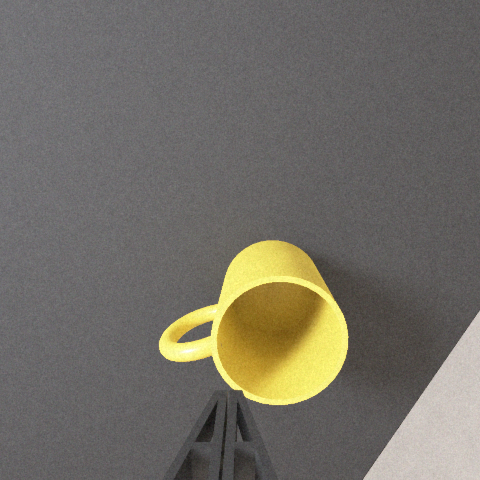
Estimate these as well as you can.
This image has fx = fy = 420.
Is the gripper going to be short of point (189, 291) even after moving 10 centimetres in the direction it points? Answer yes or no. Yes.
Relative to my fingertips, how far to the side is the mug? Best guess: 2.1 centimetres to the right.
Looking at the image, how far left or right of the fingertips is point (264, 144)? Should be 1.8 centimetres to the right.
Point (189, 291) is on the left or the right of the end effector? Left!
